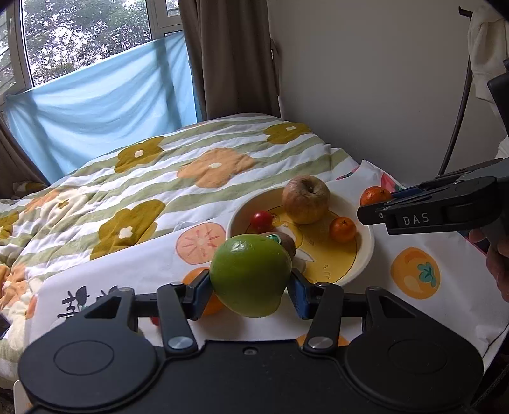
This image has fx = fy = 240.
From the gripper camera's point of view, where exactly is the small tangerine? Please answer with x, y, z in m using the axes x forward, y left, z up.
(0.302, -0.124, -0.012)
